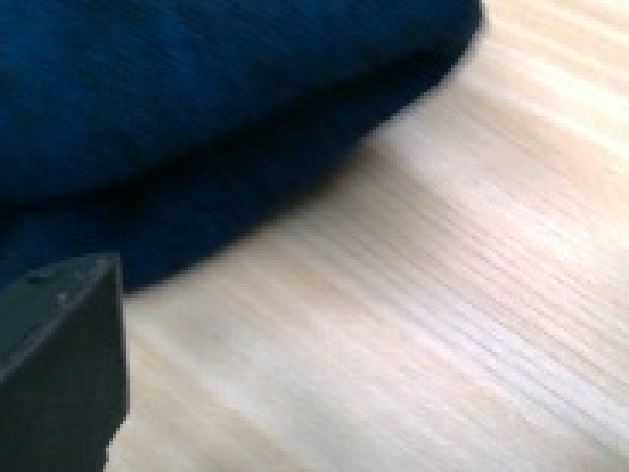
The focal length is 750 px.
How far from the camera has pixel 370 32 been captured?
0.411 ft

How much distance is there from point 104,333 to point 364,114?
0.237ft

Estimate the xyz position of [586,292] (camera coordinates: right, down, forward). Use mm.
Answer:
(49, 10, 131)

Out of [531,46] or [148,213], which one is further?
[531,46]

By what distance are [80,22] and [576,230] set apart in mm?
95

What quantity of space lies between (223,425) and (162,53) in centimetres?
6.1

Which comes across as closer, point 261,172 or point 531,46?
point 261,172

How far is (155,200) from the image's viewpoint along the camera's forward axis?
0.136 metres

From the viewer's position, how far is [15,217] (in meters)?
0.120

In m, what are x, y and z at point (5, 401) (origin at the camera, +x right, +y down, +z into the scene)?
(-0.027, 0.014, 0.066)

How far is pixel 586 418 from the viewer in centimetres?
11.9

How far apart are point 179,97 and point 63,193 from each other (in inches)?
1.00

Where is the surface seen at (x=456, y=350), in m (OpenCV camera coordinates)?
(0.024, 0.020, 0.126)

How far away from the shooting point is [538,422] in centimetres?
11.9

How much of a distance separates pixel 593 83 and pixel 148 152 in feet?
0.307

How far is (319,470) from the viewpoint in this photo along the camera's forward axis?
4.62 inches

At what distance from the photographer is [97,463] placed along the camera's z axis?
8.5 centimetres

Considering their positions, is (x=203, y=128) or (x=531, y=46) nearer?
(x=203, y=128)

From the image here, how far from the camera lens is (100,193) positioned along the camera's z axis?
0.439ft

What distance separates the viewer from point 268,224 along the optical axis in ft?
0.460
